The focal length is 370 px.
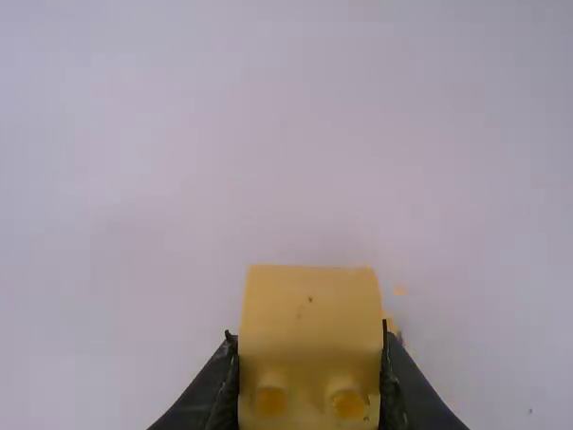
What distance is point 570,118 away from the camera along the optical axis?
0.195m

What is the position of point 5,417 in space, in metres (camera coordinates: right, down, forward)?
(-0.170, 0.122, 0.224)

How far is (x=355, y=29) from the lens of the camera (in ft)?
0.716

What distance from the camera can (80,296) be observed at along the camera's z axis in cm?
22.5

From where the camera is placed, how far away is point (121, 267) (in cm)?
22.3

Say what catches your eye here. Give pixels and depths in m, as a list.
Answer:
- yellow block [311, 344]: 0.082 m

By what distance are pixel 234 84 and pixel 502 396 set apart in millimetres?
228

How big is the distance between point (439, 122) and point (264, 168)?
0.335ft

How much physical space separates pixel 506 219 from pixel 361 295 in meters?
0.149

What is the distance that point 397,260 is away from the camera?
200 mm

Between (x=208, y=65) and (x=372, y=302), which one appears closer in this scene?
(x=372, y=302)

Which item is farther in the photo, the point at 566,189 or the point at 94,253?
the point at 94,253

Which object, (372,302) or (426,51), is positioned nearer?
(372,302)

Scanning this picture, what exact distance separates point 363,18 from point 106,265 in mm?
212

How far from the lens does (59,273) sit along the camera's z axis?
22.8cm

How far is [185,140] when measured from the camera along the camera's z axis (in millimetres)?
226

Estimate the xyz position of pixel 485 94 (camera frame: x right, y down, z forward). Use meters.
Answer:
(0.111, -0.067, 0.203)

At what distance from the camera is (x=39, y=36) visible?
0.817 ft
